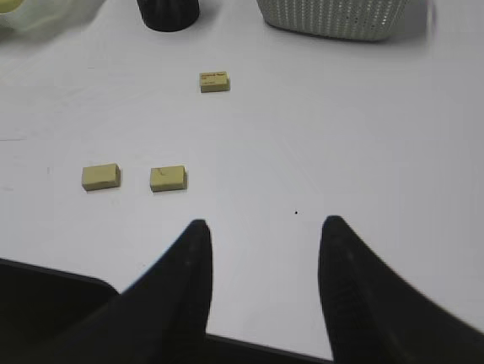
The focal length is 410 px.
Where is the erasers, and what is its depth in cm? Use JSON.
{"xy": [102, 176], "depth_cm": 38.4}
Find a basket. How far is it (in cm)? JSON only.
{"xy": [337, 3], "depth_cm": 46.6}
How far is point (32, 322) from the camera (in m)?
0.330
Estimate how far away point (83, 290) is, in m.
0.342
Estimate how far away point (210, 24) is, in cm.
53.2
